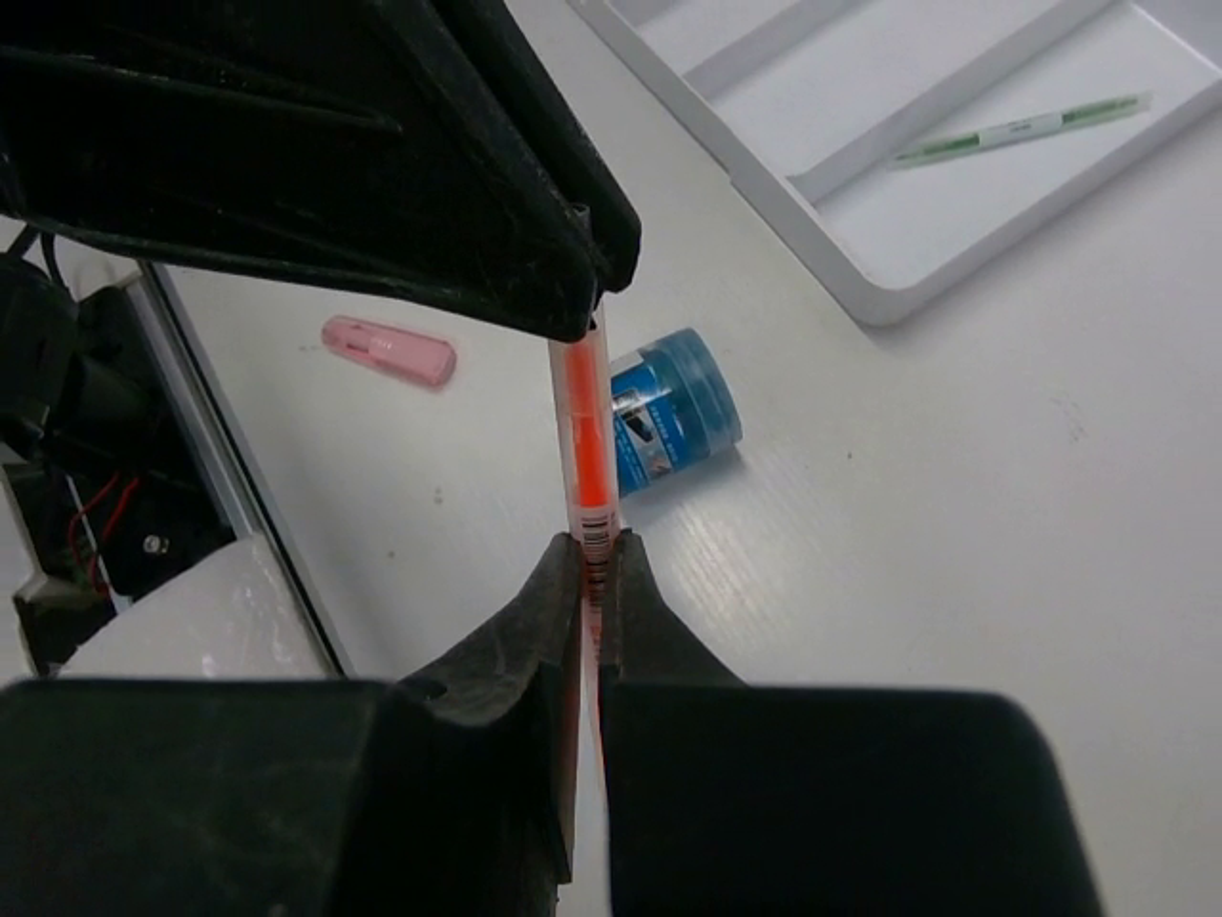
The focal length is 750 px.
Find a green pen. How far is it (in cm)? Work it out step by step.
Pixel: (1022, 130)
Edges: (891, 161), (1146, 101)
Span in the image = √((1146 − 891)² + (161 − 101)²) = 262 px
Real span ≈ 14.8 cm
Distance from the camera = focal length × real span / span in the image = 750 × 14.8 / 262 = 42.4 cm
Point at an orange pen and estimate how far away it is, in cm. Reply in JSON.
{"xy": [585, 411], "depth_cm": 12.8}
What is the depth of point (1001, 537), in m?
0.37
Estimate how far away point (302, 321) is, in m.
0.46
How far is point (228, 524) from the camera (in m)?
0.41
